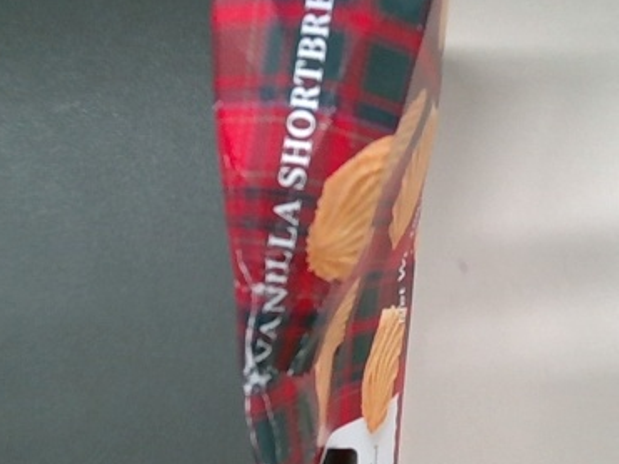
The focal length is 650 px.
How far does the surface at (604, 276) sit from the box at (327, 146)? I need it in cm.

20.6 centimeters

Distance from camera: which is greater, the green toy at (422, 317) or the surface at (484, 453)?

no green toy in this image

Quick one: depth of the surface at (179, 339)? I need it in cm.

27.9 centimeters

